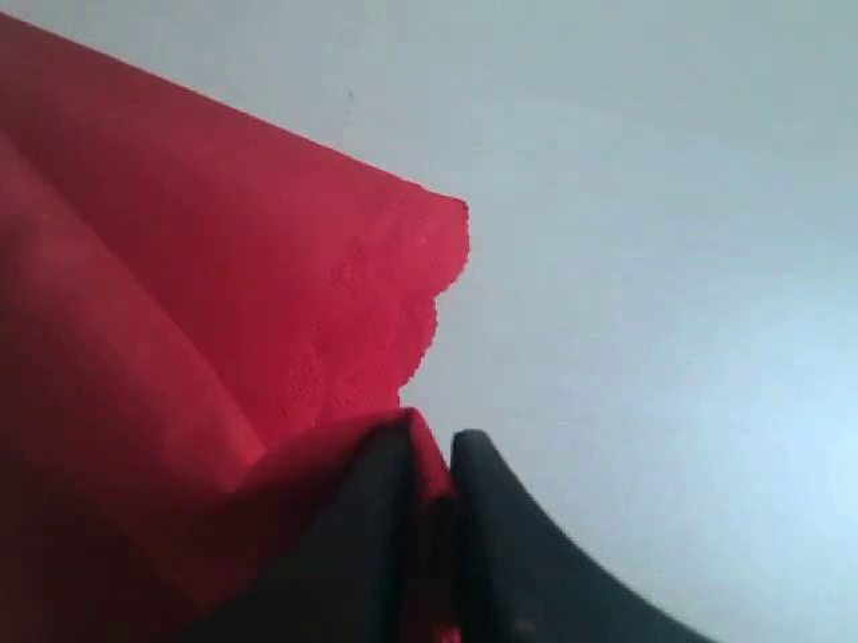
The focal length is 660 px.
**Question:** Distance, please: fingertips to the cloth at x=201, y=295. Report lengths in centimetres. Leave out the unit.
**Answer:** 10.1

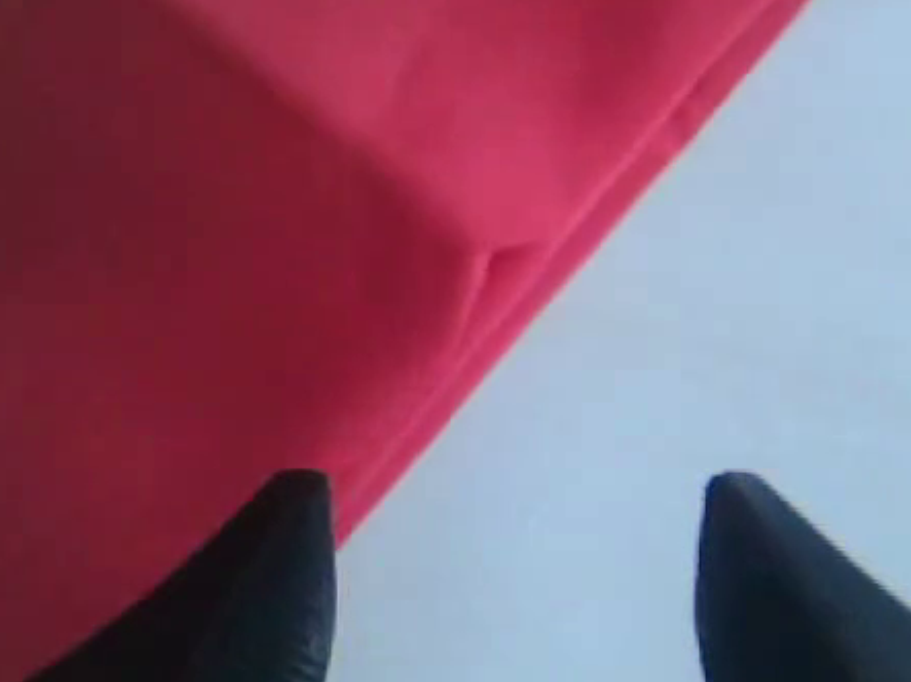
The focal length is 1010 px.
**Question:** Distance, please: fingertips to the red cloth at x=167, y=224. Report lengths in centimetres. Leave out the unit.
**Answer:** 7.0

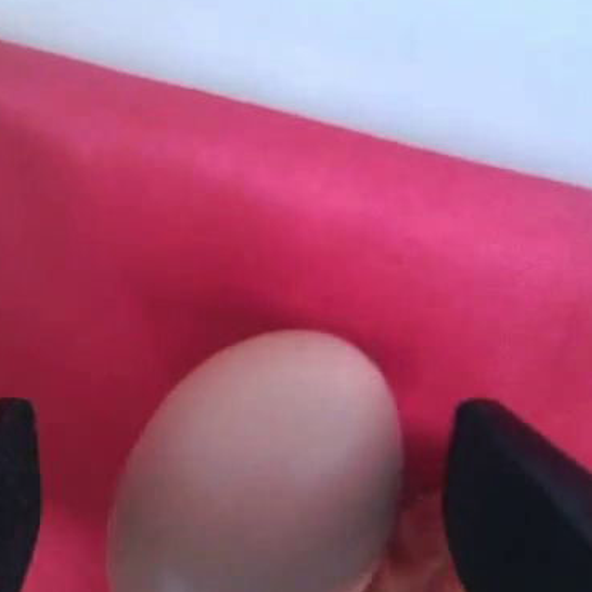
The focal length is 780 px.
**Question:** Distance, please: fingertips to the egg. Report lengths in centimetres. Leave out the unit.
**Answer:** 1.5

